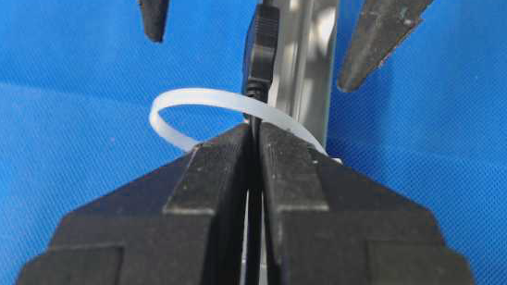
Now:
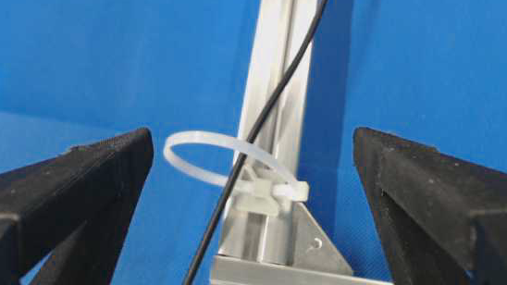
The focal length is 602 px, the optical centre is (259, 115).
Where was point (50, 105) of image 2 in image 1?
[7, 66]
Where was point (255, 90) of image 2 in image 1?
hidden
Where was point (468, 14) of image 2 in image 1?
out of view
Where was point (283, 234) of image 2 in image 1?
hidden
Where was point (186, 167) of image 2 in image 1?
[180, 139]
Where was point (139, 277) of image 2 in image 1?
hidden
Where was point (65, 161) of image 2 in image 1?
on the gripper
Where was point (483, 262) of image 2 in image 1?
on the gripper
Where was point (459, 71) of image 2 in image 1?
out of view
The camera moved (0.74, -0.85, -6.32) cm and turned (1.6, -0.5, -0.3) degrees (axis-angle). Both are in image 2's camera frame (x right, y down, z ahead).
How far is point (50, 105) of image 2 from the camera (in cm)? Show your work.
Same point in image 1: (7, 66)
Lens distortion: small
With the camera's turn undone = (7, 66) rotated by (-1.6, 0.5, 0.3) degrees = (14, 82)
Parallax in x = 14 - 50 = -36 px
Pixels from centre = 14 - 259 = -245 px
Depth = (focal length · move right - pixels from centre · move ahead) / parallax = (602 · 0.74 - (-245) · (-6.32)) / (-36) = (445.48 - 1548.4) / (-36) = -1102.92 / (-36) = 30.6 cm
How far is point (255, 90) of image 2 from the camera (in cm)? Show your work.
Same point in image 1: hidden, so can't triangulate
Depth ≈ 28.8 cm
